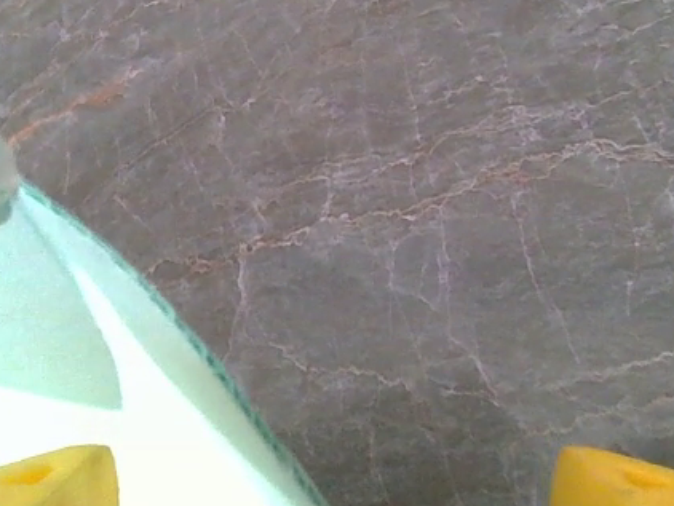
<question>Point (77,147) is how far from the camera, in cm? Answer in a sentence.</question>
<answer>From the lens, point (77,147) is about 27.2 cm away.</answer>
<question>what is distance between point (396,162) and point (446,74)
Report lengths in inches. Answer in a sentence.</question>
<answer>Taking depth into account, point (396,162) and point (446,74) are 1.3 in apart.</answer>
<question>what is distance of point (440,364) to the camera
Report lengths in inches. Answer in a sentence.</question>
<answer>The distance from the camera to point (440,364) is 6.9 in.</answer>
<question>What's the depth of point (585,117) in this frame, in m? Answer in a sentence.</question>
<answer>Point (585,117) is at a depth of 0.180 m.</answer>
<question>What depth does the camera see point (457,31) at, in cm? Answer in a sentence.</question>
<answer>The distance from the camera to point (457,31) is 20.8 cm.</answer>
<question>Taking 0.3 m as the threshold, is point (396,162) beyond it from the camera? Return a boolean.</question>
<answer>False</answer>
